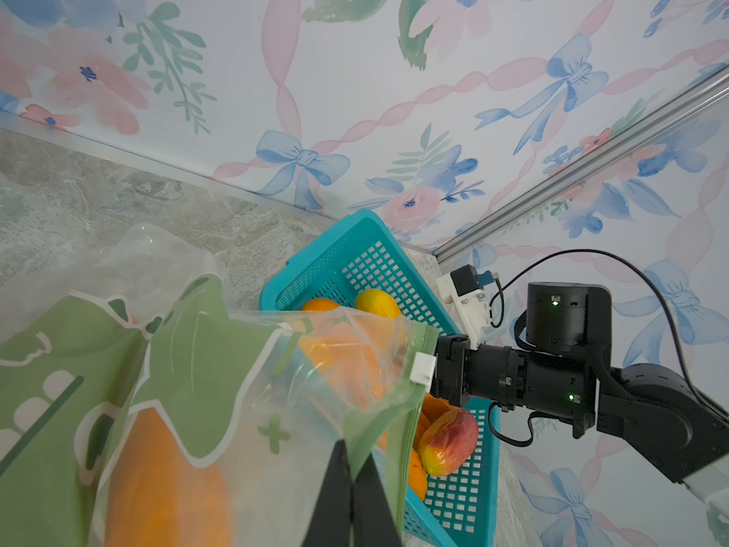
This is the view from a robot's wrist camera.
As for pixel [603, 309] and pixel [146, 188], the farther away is pixel [146, 188].
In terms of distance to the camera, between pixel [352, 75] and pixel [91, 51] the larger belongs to pixel [352, 75].
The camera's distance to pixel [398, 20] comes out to 325mm.
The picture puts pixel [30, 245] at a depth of 239mm.
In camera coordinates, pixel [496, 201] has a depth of 713mm.
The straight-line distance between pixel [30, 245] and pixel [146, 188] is 117mm.
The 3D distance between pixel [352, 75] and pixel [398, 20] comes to 69mm.
